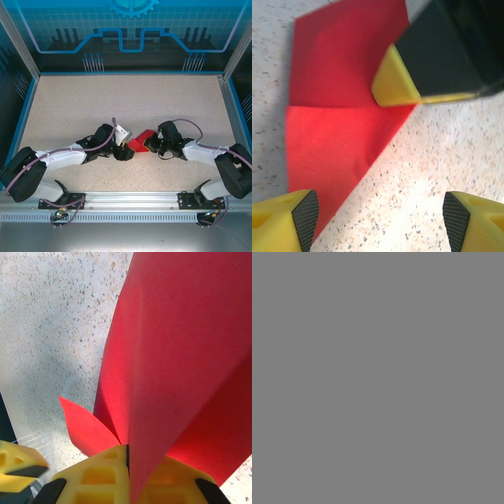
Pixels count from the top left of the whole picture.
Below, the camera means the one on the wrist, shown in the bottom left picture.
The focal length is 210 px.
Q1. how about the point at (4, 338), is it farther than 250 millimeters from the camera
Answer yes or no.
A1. yes

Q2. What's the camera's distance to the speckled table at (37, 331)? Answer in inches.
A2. 10.1 inches

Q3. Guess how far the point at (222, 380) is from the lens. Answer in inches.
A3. 3.4 inches

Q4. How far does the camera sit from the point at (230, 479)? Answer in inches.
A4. 4.3 inches

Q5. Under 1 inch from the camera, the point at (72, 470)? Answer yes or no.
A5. no

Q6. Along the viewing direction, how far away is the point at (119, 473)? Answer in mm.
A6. 66 millimeters

